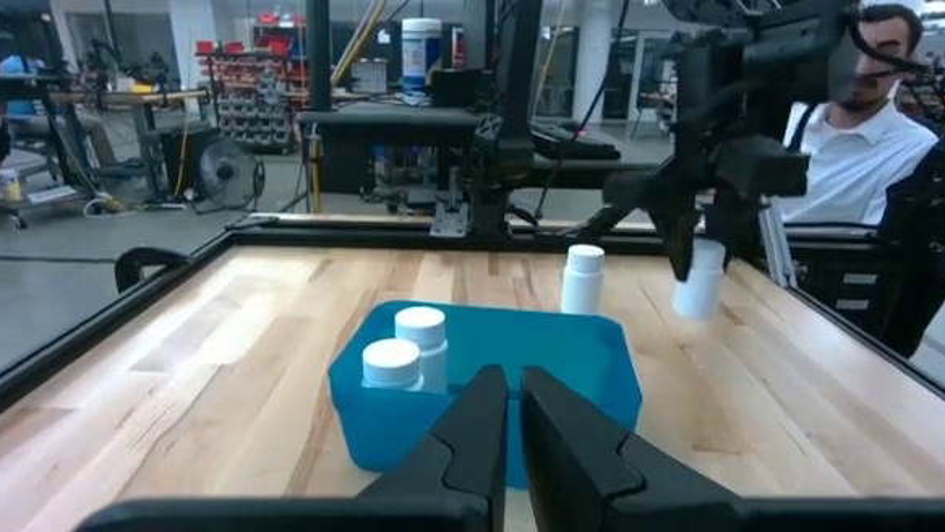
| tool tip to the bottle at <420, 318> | 273 mm |
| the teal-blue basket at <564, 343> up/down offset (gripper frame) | down by 120 mm |
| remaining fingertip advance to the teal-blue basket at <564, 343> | 283 mm |
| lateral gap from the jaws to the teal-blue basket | right by 67 mm |
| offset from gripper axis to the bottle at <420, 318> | left by 44 mm, then down by 88 mm |
